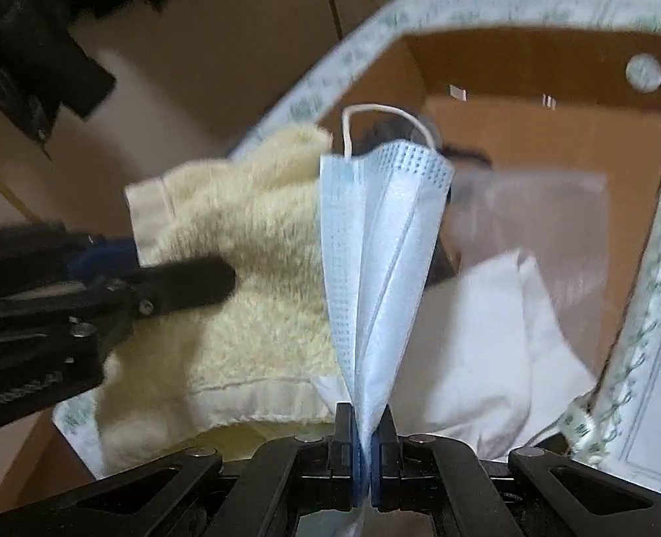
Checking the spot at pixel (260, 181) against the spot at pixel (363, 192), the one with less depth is the spot at pixel (363, 192).
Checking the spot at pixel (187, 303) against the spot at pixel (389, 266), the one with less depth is the spot at pixel (389, 266).
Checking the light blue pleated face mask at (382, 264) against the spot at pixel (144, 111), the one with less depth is the light blue pleated face mask at (382, 264).
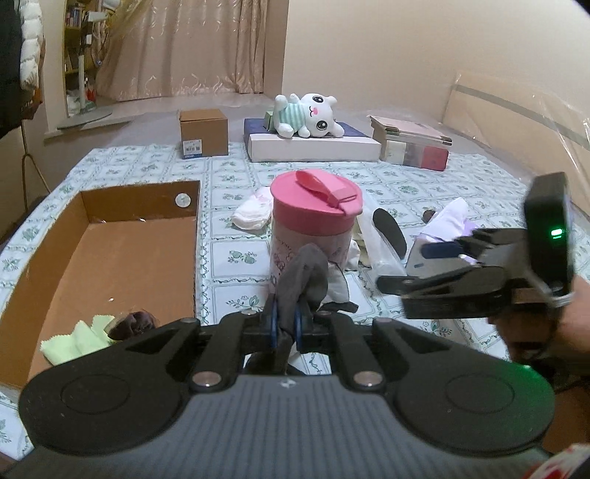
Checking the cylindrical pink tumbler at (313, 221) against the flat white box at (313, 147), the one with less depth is the cylindrical pink tumbler.
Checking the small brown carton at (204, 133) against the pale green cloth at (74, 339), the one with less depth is the pale green cloth.
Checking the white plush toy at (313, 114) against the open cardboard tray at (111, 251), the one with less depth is the open cardboard tray.
